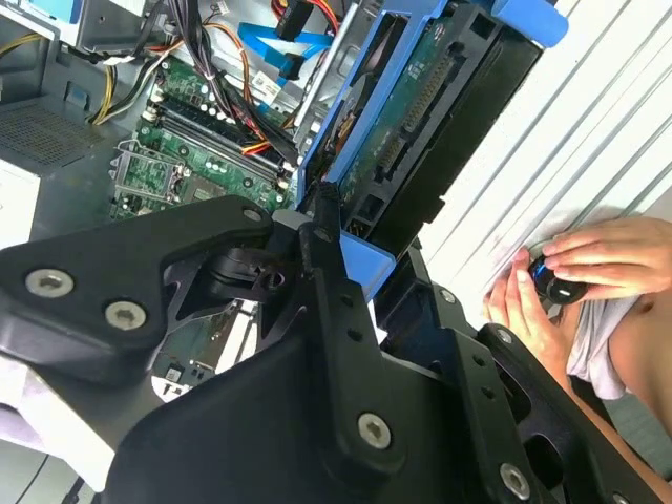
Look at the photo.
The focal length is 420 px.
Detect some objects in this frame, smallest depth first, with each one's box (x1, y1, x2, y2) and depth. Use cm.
1. blue plastic bracket: [491, 0, 569, 47], 9.8 cm
2. blue plastic bracket: [340, 231, 396, 301], 12.8 cm
3. green computer motherboard: [110, 58, 294, 219], 44.1 cm

